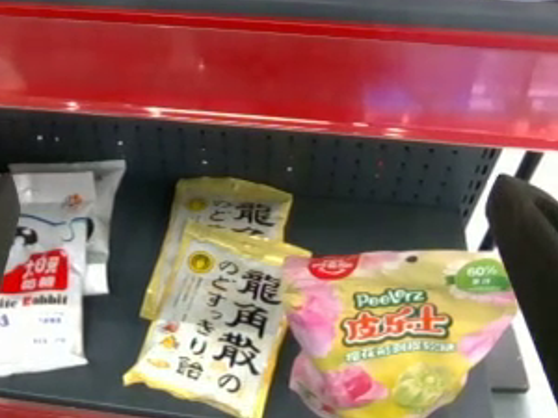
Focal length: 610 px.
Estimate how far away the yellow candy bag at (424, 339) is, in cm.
45.8
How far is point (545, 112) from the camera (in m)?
0.21
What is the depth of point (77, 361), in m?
0.58
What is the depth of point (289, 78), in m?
0.22
